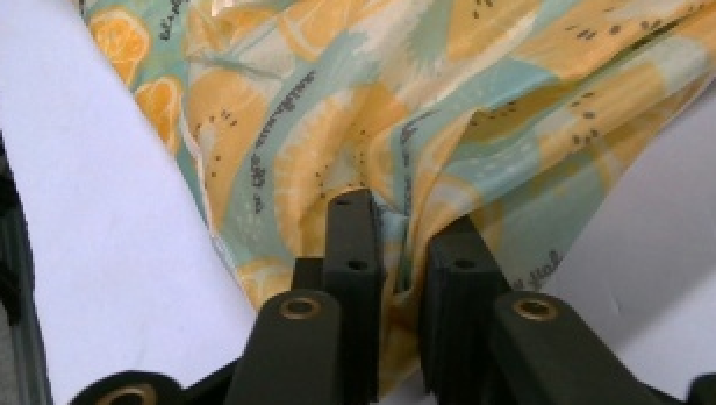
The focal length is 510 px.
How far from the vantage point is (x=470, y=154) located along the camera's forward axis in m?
0.101

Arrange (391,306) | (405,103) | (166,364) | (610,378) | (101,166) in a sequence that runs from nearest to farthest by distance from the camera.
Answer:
(610,378)
(391,306)
(405,103)
(166,364)
(101,166)

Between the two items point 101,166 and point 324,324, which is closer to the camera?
point 324,324

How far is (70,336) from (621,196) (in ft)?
0.560

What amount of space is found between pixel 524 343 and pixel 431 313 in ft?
0.073

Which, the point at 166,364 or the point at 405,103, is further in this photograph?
the point at 166,364

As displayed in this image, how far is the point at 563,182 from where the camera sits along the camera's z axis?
4.07 inches

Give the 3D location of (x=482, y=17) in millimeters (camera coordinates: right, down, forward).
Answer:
(31, -46, 128)

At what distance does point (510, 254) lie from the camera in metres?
0.105

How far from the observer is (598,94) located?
9.6cm

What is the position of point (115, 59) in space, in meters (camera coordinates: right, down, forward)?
(-0.103, -0.061, 0.218)

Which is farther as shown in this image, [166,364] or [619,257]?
[166,364]

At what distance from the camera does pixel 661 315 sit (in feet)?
0.351

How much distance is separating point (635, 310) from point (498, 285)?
0.162ft

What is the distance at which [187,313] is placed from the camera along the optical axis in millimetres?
153

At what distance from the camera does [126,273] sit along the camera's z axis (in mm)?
169

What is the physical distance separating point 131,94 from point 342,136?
0.124 m

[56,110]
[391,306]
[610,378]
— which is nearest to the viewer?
[610,378]

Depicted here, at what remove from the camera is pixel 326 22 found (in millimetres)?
161

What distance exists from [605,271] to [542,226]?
24 millimetres

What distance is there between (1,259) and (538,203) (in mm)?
1290

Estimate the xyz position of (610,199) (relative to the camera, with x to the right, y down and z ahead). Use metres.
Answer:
(0.056, -0.001, 0.113)

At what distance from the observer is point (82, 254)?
0.593 ft
